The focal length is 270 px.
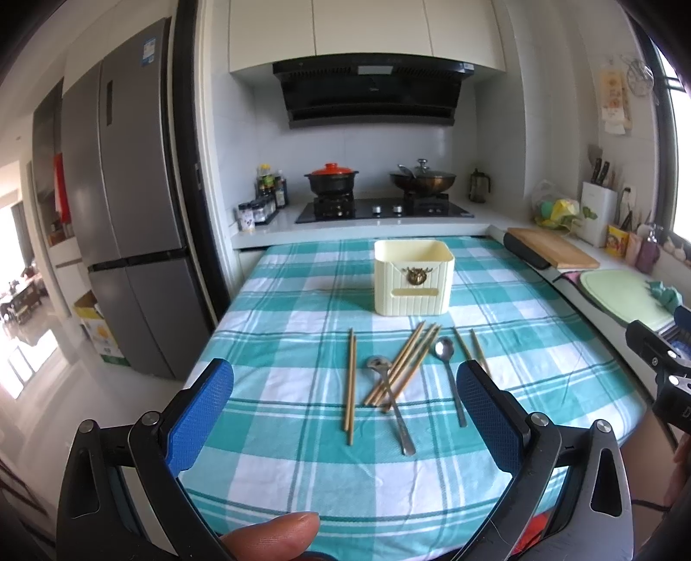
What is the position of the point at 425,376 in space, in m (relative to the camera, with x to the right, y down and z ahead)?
(0.131, 0.146, 0.395)

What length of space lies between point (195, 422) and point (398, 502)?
26.8cm

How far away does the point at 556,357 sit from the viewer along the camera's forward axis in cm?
37.4

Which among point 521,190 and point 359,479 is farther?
point 521,190

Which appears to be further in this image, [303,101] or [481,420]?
[303,101]

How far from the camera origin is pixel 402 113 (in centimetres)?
114.1

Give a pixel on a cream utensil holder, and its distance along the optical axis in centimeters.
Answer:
(413,277), 49.9 centimeters

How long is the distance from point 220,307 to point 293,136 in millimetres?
972

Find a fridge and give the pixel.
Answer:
[125, 207]

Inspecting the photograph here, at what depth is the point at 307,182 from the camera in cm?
140.2

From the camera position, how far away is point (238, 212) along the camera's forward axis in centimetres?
104.2

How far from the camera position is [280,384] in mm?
404

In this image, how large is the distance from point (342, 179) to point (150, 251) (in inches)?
35.41

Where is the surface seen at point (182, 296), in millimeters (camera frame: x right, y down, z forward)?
(-704, 48, 1012)

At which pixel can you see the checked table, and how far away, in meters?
[302,453], 0.290 meters

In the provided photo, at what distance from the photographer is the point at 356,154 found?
1.333 m

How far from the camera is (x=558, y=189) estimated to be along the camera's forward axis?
0.825m

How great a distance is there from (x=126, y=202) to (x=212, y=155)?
18.81 inches

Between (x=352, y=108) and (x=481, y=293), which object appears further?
(x=352, y=108)

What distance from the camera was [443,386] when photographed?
14.68 inches
